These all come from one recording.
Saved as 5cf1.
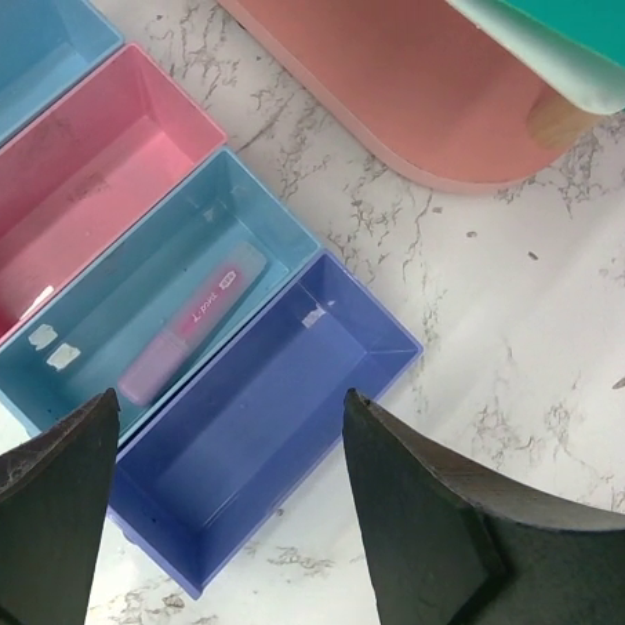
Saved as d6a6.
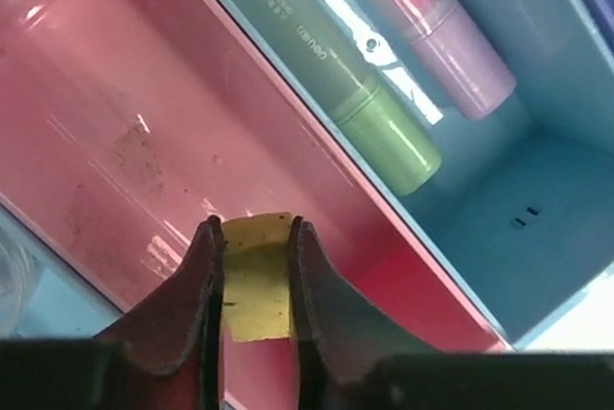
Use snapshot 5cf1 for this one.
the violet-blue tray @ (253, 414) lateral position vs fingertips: right by 0.5 inches
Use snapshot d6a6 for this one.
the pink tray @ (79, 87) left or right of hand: left
